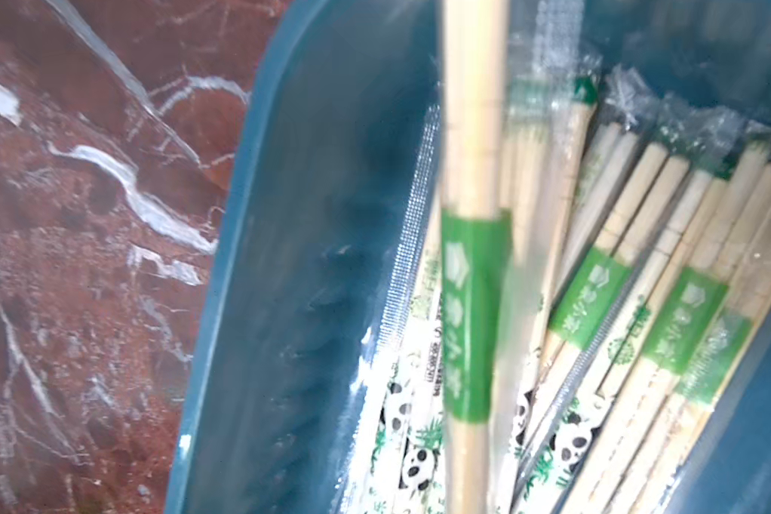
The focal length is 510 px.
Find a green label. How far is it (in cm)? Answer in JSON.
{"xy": [474, 238], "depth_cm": 7.5}
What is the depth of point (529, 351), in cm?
15.5
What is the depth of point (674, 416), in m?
0.147
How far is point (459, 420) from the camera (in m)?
0.087
